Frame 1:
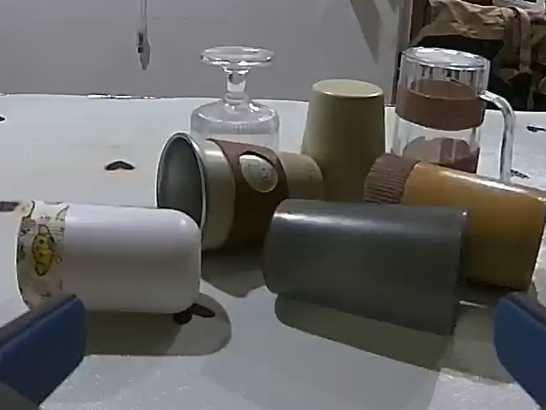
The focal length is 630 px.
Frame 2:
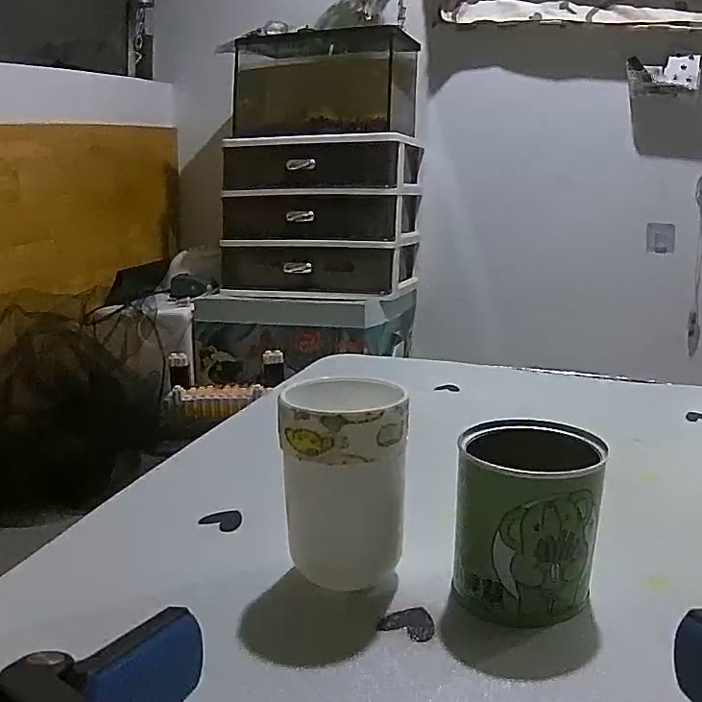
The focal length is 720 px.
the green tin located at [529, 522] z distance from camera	32.6 centimeters
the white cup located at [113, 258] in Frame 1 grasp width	5.9 centimeters
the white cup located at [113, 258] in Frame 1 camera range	32.5 centimeters
